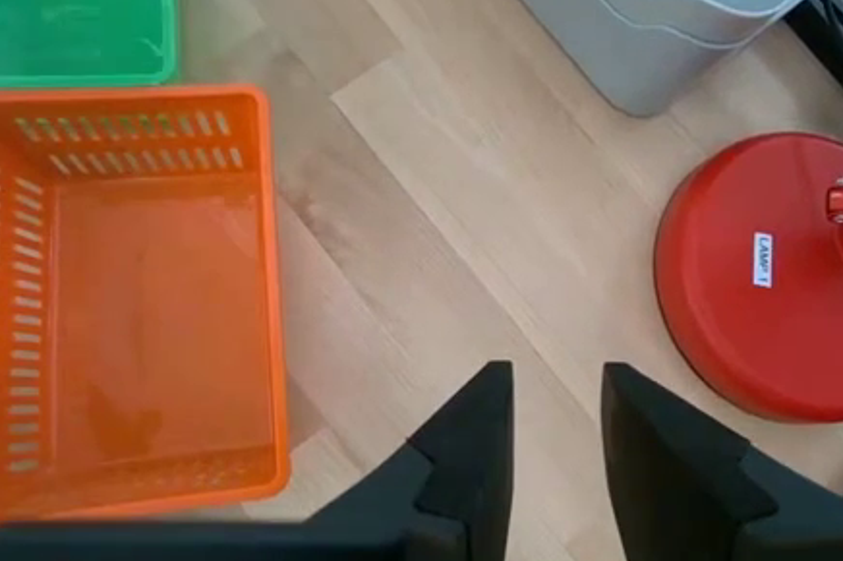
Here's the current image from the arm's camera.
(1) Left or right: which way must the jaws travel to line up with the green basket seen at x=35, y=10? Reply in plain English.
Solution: From the hand's current position, the green basket seen at x=35, y=10 is to the left.
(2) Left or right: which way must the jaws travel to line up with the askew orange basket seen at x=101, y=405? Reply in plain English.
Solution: From the hand's current position, the askew orange basket seen at x=101, y=405 is to the left.
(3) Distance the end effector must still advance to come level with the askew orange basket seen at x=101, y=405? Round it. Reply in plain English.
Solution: Depth-wise, along the approach, the askew orange basket seen at x=101, y=405 lies in front of the fingers by 13 centimeters.
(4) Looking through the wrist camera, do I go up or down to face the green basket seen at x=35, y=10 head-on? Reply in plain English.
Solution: To be aimed dead at the green basket seen at x=35, y=10, I should move in my camera view up.
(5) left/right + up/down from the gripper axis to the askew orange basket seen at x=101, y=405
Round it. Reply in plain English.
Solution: The sideways and vertical offset from the gripper's axis to the askew orange basket seen at x=101, y=405 is 18 centimeters left and 8 centimeters down.
